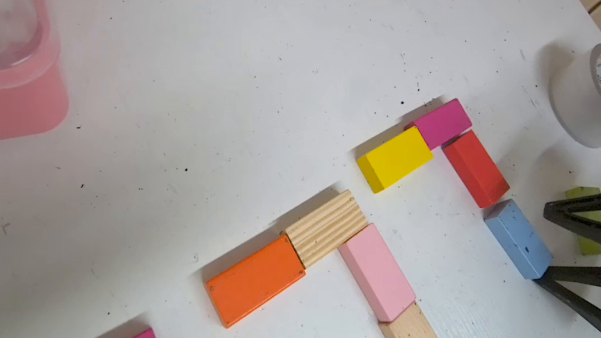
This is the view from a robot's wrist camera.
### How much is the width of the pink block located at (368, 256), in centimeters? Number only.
3.2

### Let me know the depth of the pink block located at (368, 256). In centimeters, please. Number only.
26.5

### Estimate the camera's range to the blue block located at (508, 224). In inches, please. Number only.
12.7

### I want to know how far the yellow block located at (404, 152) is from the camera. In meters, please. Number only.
0.304

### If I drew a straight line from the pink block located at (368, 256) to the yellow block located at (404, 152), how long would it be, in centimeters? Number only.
9.0

